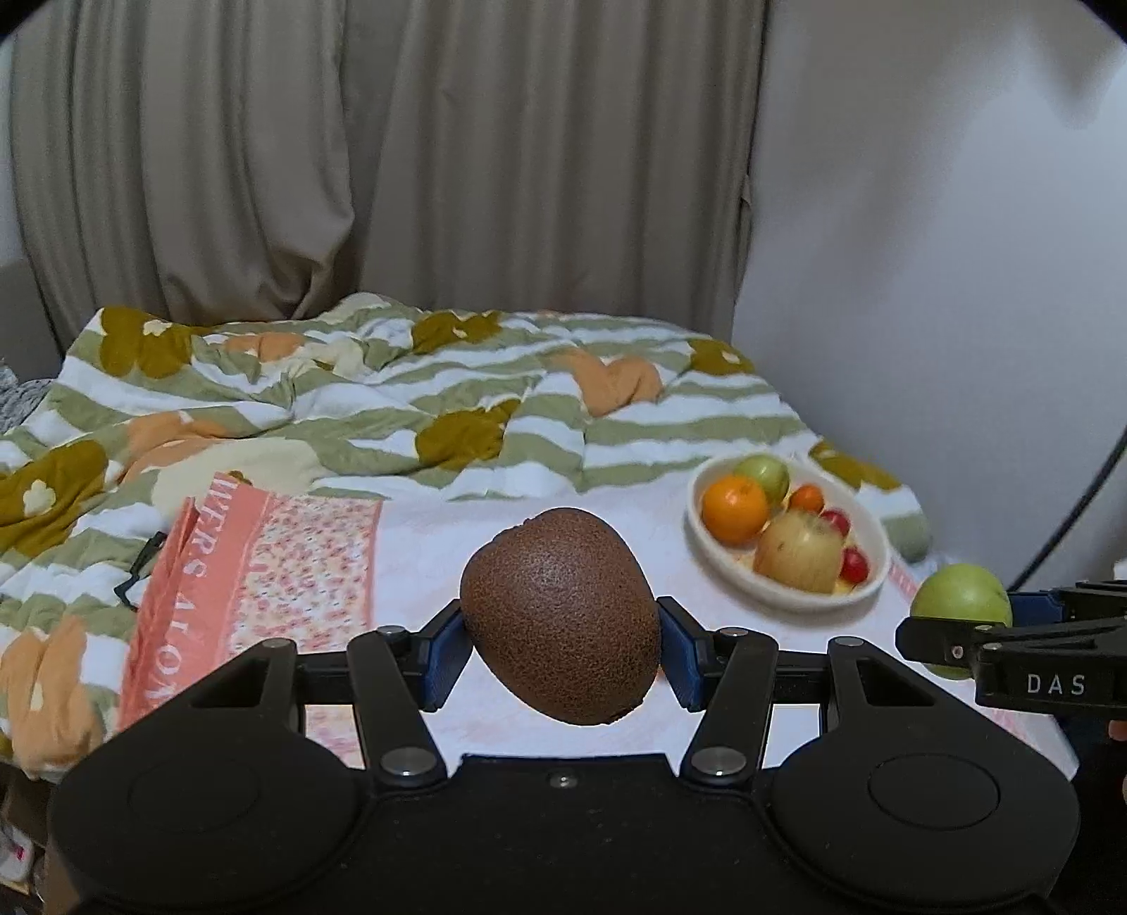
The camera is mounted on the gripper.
If the gripper were lined up over the kiwi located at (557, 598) but meant to reach the large orange located at (733, 506), which way should it shift in the image, right or left?
Right.
Someone named the side of the kiwi that the large orange located at (733, 506) is on and got it wrong. Which side did they name, left or right?
Left.
Dragging both straight at the camera, does the large orange located at (733, 506) reach it before the kiwi?
No.
Were both items moved onto the same ray from the camera without changing their distances, which would be the occluder, the large orange located at (733, 506) or the kiwi?
The kiwi.
Which way should I slide the picture under the crop box to centre the pink flowered towel located at (252, 564), right or left?
Right.
